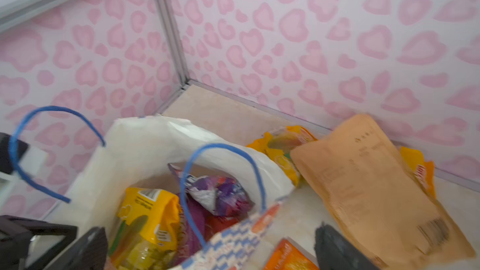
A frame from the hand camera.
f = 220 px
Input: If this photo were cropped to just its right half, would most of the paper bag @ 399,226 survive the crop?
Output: yes
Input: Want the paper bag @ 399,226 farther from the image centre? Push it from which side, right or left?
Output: left
